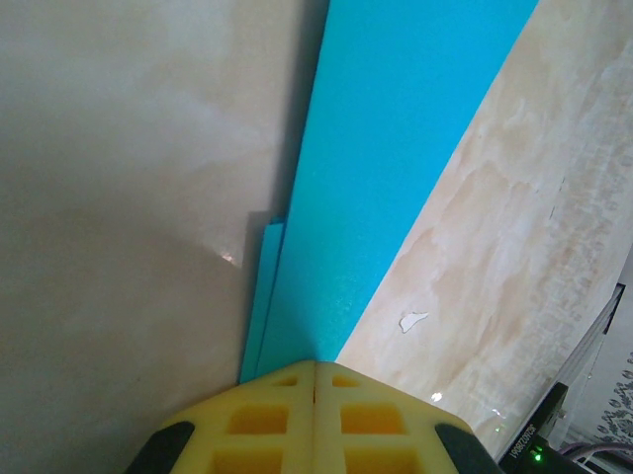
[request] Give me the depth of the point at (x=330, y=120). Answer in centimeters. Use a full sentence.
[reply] From where the picture was taken, the point at (x=330, y=120) is about 6.7 centimeters away.
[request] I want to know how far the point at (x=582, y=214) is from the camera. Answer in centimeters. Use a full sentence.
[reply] The point at (x=582, y=214) has a depth from the camera of 22.9 centimeters.
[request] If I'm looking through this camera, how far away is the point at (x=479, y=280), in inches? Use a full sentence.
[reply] From where the picture was taken, the point at (x=479, y=280) is about 5.9 inches away.
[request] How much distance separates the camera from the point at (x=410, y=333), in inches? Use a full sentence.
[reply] The range from the camera to the point at (x=410, y=333) is 4.9 inches.
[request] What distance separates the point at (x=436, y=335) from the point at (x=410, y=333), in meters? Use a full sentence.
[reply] Measured point to point, the point at (x=436, y=335) and the point at (x=410, y=333) are 0.020 meters apart.
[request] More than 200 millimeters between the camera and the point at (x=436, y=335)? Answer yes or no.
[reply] no
